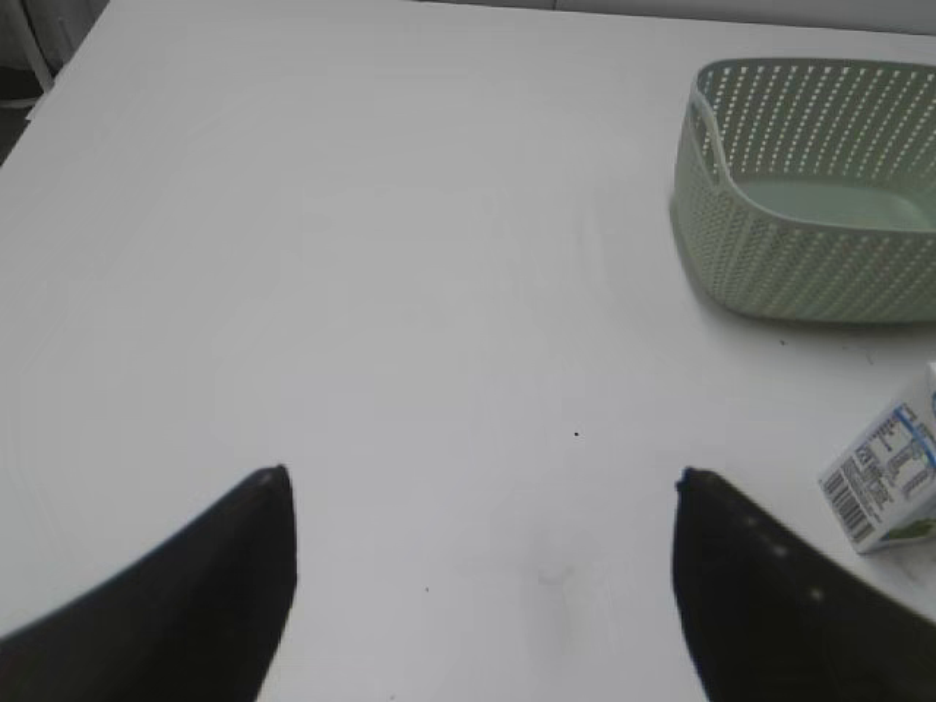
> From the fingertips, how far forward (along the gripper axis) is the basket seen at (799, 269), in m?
approx. 0.262 m
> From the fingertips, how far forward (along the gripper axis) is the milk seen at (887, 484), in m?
approx. 0.163 m
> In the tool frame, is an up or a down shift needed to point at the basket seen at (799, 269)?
down
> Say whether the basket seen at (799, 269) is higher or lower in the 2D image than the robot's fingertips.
higher
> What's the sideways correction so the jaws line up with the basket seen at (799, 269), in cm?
right by 16.6 cm
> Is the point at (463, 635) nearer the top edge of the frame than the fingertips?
no
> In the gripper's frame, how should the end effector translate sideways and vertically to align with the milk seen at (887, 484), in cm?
right by 17.1 cm, down by 9.5 cm
